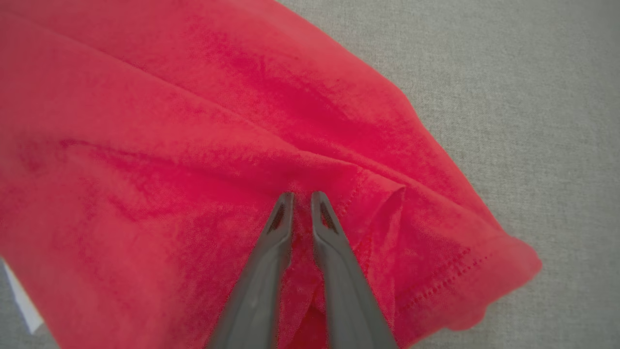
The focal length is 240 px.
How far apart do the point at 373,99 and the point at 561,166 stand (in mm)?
118

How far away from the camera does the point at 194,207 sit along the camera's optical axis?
0.348ft

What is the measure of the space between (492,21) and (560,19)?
81 millimetres

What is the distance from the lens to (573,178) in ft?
0.42

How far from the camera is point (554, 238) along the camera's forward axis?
0.12 m

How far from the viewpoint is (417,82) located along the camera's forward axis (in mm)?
144

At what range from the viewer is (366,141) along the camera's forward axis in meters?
0.13

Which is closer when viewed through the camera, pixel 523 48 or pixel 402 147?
pixel 402 147

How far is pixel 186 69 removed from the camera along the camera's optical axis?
0.12 meters

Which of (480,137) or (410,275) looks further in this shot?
(480,137)

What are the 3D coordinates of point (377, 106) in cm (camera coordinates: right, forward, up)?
(3.6, 12.7, 4.7)

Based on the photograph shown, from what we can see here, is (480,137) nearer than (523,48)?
Yes

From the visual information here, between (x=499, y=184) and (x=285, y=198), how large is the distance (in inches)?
4.59

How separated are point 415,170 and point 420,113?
1.55 inches

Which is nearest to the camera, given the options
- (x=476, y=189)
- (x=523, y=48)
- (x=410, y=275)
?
(x=410, y=275)

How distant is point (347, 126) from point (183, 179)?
8.5 cm

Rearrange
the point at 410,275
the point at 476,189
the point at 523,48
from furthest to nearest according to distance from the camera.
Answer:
1. the point at 523,48
2. the point at 476,189
3. the point at 410,275

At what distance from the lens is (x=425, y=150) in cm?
12.2

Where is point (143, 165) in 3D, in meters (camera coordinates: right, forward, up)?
(-0.077, 0.107, 0.013)

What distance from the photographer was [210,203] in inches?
4.23

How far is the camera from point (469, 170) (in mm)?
127

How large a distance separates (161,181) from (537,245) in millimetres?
189

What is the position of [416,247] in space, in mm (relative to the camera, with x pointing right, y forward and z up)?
(48, 106, -25)
